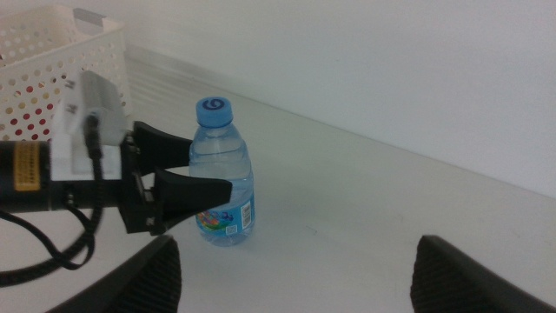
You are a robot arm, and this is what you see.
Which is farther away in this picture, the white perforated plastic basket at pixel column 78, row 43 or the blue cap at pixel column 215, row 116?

The white perforated plastic basket.

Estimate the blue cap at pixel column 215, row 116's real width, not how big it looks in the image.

3 cm.

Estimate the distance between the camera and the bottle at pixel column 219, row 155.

36 cm.

